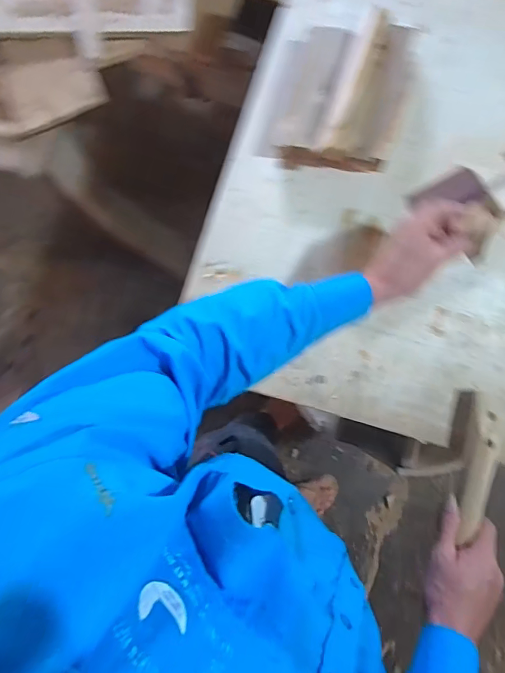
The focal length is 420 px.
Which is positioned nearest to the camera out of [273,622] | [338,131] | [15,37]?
[273,622]

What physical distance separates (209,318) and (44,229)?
139.8 cm

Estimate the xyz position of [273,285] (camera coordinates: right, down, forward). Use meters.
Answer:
(0.026, -0.062, 0.485)

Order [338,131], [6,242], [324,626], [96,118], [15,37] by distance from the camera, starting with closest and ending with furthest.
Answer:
[324,626] < [338,131] < [15,37] < [96,118] < [6,242]

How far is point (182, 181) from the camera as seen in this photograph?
1727mm

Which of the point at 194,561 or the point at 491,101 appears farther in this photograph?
the point at 491,101

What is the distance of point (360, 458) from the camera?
1.441 metres

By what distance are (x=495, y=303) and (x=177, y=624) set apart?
554 mm

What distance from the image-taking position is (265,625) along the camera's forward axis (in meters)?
0.265

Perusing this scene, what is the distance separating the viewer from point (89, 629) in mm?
188

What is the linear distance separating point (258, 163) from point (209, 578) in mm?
540

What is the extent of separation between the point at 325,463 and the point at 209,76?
1322 mm

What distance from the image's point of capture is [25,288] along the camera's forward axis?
5.408 ft

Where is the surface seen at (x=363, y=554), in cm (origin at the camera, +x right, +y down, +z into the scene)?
(36.1, 67.2, 142.7)

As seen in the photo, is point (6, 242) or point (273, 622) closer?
point (273, 622)

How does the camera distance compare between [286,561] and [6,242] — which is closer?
[286,561]

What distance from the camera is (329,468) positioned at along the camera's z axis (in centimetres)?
146.2

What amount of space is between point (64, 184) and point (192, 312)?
134.7cm

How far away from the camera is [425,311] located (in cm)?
59.3

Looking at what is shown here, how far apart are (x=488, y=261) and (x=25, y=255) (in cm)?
158.0

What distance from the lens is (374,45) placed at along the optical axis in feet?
1.817

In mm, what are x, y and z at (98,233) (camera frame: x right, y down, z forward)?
(-586, -412, 1688)

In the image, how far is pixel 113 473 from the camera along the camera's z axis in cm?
22.9
